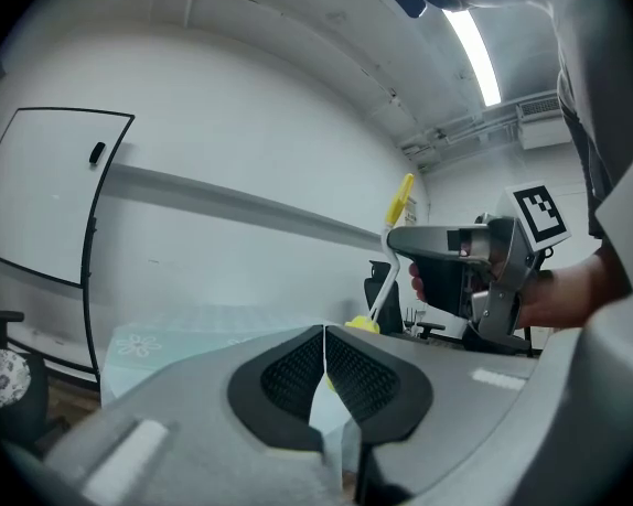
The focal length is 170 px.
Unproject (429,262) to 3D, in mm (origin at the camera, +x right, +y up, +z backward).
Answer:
(129, -13, -167)

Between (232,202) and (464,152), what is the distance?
152.70 inches

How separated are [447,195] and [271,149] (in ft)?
10.587

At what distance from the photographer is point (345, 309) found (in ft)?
5.731

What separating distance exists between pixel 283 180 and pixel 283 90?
105.3 centimetres

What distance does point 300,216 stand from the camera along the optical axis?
1.509 m

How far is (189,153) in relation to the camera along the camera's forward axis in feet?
2.815

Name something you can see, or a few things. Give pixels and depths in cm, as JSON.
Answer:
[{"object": "brush", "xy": [399, 204], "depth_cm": 19.4}]

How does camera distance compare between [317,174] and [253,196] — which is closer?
[253,196]

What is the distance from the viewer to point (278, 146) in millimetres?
1228

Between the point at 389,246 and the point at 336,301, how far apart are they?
5.224ft

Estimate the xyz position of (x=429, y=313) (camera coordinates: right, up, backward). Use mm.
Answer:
(2016, -1125, -2552)

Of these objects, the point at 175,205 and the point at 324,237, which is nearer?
the point at 175,205

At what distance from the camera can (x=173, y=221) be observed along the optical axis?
3.087 feet

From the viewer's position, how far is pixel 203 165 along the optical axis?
0.918m

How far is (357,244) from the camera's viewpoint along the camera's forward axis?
1921 millimetres

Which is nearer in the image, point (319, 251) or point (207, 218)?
point (207, 218)

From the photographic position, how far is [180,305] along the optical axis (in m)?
0.935
